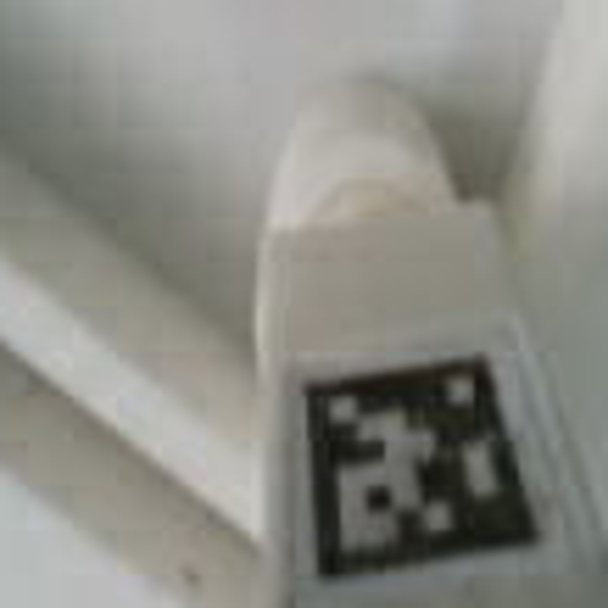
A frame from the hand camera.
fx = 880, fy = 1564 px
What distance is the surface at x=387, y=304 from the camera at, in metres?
about 0.112 metres
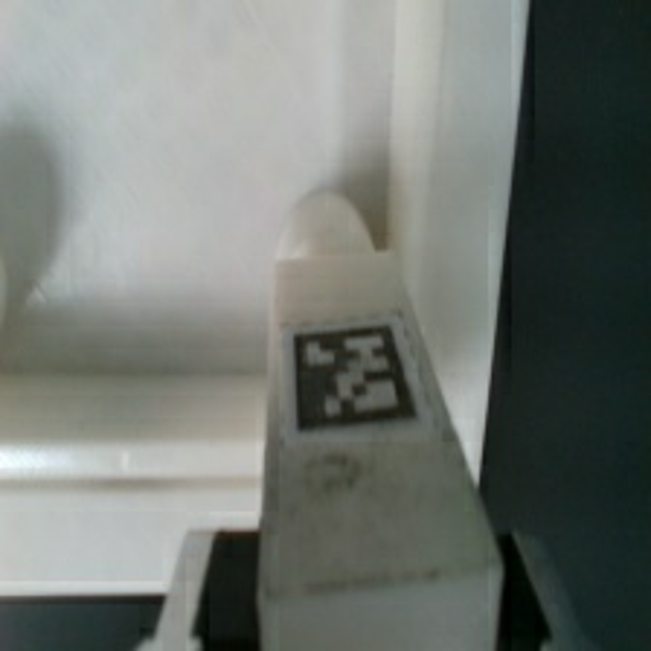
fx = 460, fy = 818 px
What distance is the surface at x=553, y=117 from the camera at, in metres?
about 0.145 metres
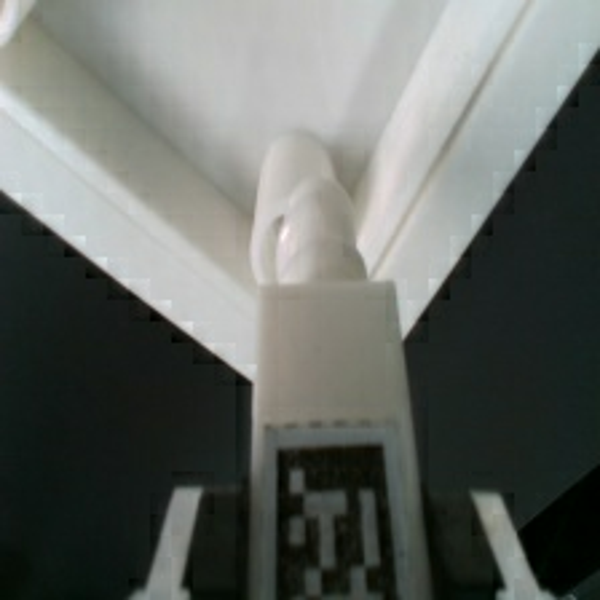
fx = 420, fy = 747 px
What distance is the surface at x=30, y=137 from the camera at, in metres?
about 0.146 metres
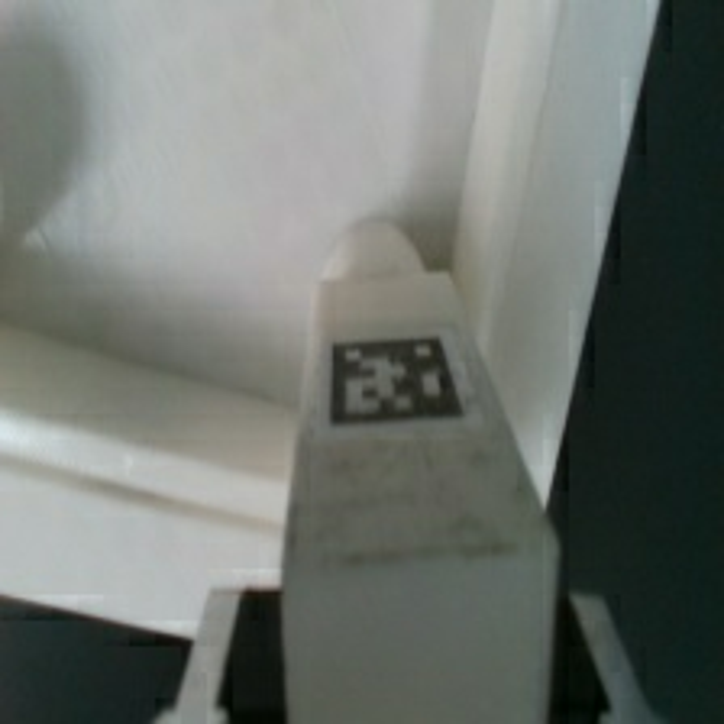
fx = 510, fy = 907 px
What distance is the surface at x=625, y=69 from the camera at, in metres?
about 0.106 metres
